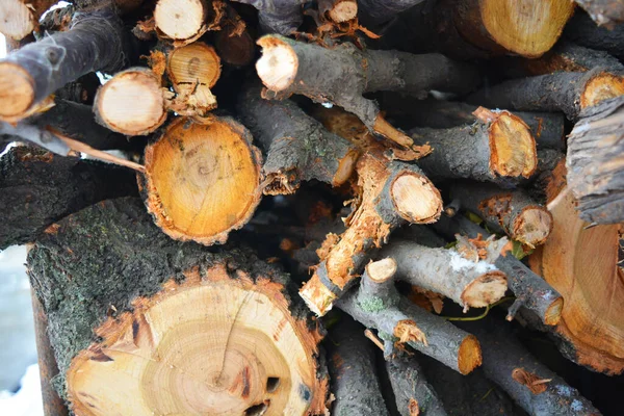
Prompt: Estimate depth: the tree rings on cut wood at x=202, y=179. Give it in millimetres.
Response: approximately 870 mm

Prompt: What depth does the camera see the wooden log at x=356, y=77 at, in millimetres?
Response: approximately 814 mm

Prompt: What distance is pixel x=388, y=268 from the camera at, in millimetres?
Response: approximately 796 mm

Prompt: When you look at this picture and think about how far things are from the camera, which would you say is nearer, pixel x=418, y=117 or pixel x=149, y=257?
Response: pixel x=149, y=257

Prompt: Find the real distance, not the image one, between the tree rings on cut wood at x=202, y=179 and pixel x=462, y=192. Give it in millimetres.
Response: approximately 270 mm

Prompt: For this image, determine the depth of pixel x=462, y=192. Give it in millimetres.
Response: approximately 915 mm

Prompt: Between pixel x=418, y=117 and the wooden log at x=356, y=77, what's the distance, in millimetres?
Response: approximately 206 mm

